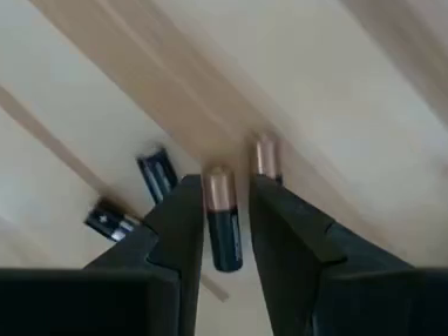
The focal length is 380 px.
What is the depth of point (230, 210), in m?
0.176
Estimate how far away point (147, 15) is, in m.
0.158
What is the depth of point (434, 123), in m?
0.167
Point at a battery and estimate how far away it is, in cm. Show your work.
Pixel: (223, 221)
Edge pixels: (216, 164), (228, 272)
Apparent size = sqrt((228 - 216)^2 + (272 - 164)^2) = 109 px
True size: about 5.3 cm
Depth = focal length * true size / apparent size = 380 * 5.3 / 109 = 18.5 cm
